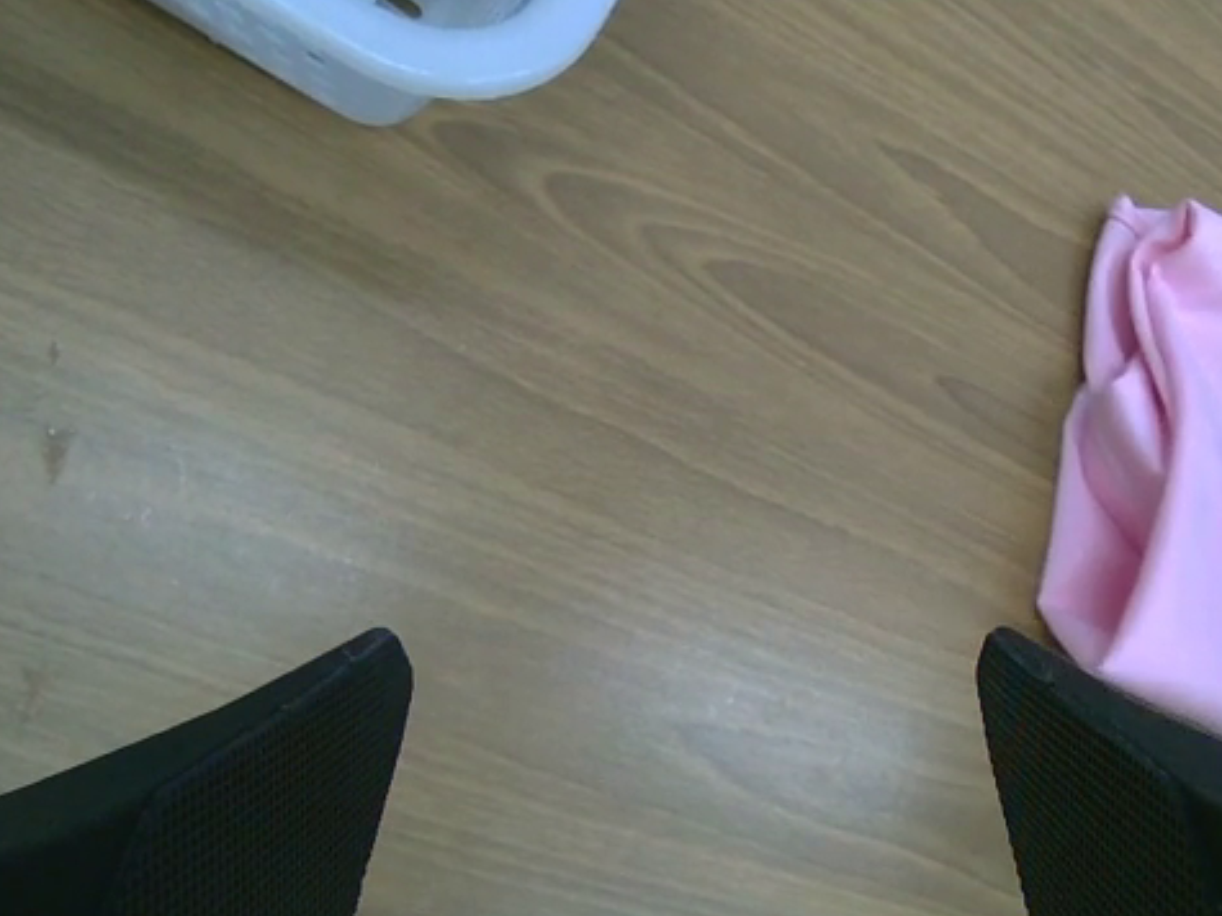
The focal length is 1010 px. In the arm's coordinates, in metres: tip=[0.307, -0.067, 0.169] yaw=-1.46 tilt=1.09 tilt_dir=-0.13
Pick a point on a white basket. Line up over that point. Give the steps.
White basket: pixel (492, 39)
Going straight down, the gripper lands at: (485, 674)
Error right in the picture ≈ -0.024 m
Error up in the picture ≈ 0.123 m
Picture right, in the arm's axes = (cos(yaw), sin(yaw)) = (cos(-1.46), sin(-1.46)) = (0.111, -0.994)
Picture up, in the arm's axes = (-sin(yaw), cos(yaw)) = (0.994, 0.111)
Move = error right × picture right + error up × picture up = -0.024 × (0.111, -0.994) + 0.123 × (0.994, 0.111) = (0.120, 0.038) m
Target = tip + move = (0.307, -0.067) + (0.120, 0.038) = (0.427, -0.029) m
Distance to move = √(0.120² + 0.038²) = 0.126 m
Lined up before moving (within 0.02 m)? 0.126 ≥ 0.02, so no
